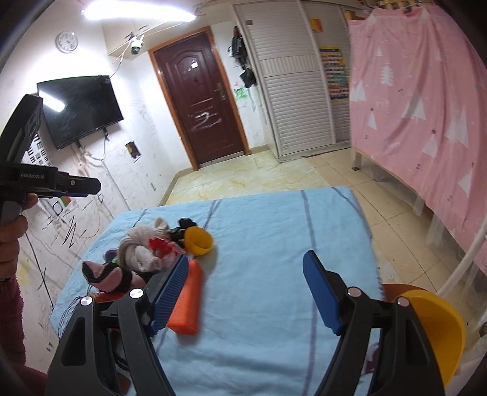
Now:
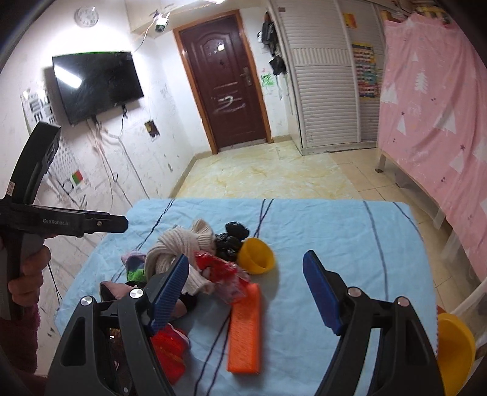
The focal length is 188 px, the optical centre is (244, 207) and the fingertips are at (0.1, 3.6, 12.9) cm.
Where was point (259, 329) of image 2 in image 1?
[198, 297]
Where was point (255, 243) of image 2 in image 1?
[195, 230]
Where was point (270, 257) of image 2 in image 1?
[210, 242]
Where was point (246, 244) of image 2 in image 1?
[188, 231]
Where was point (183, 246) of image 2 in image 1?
[143, 236]
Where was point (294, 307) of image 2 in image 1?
[227, 279]
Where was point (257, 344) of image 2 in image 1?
[195, 309]
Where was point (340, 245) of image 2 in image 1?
[272, 228]
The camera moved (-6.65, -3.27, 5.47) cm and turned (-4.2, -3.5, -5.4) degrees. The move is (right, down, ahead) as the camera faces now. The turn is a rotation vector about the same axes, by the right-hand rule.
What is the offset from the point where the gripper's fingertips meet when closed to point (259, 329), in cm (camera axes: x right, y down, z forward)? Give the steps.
Match in image 1: (198, 297)
Lens distortion: too large to triangulate
Estimated depth ≈ 14.4 cm
Right of the camera ≈ 1.4 cm
Down from the camera ≈ 11.0 cm
From the fingertips = (right, down, depth) - fingertips = (1.4, 11.0, 14.4) - (0.1, 3.6, 12.9) = (1.3, 7.4, 1.5) cm
Is that point where the fingertips would close? no
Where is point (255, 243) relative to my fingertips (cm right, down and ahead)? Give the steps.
Match in image 1: (195, 230)
Lens distortion: small
With the camera's turn undone = (195, 230) rotated by (4.2, 3.5, 5.4) degrees = (206, 212)
Disparity in x = 206 - 255 = -49 px
Pixels from centre = 206 - 244 = -38 px
Depth = (focal length * move right - pixels from centre * move ahead) / disparity = (188 * (-6.65) - (-38) * 5.47) / (-49) = (-1250.2 - (-207.86)) / (-49) = -1042.34 / (-49) = 21.3 cm
Right of the camera = (x - centre x) * depth / focal length = (255 - 244) * 21.3 / 188 = 1.2 cm
Down from the camera = (y - centre y) * depth / focal length = (243 - 207) * 21.3 / 188 = 4.1 cm
From the fingertips = (right, down, depth) - fingertips = (1.2, 4.1, 21.3) - (0.1, 3.6, 12.9) = (1.1, 0.5, 8.4) cm
Is that point where the fingertips would close? no
